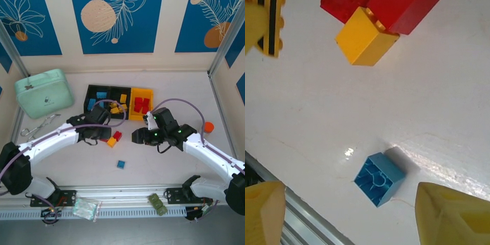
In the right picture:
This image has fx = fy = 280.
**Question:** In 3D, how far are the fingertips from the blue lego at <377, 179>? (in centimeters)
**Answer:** 16.2 centimeters

